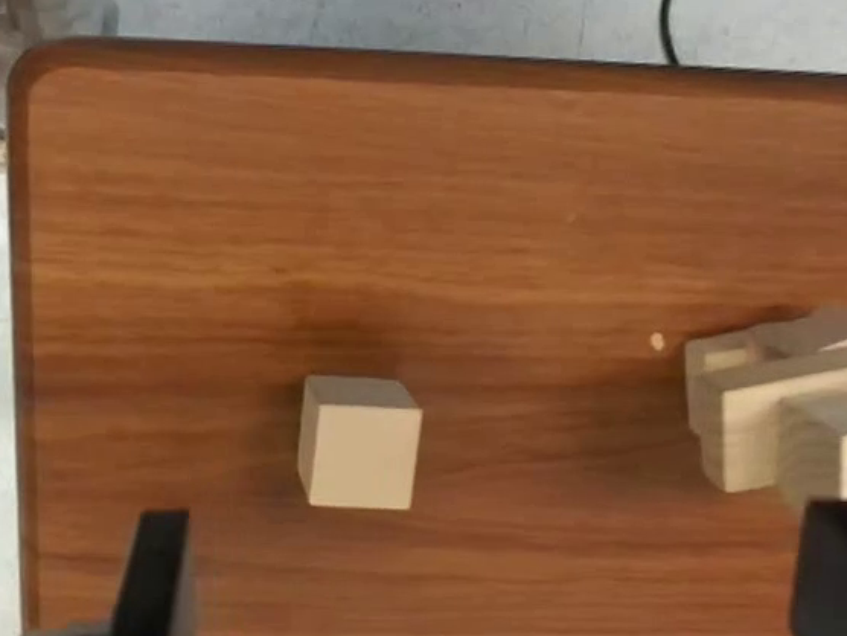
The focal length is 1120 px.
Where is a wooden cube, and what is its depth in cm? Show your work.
Position in the image: (361, 411)
Edge pixels: (300, 439), (416, 446)
Size in pixels = √((416 - 300)² + (446 - 439)²) = 116 px
True size ≈ 3.3 cm
Depth = focal length × true size / size in pixels = 1120 × 3.3 / 116 = 31.9 cm
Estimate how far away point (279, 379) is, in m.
0.34
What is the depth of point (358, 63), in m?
0.31
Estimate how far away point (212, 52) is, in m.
0.31
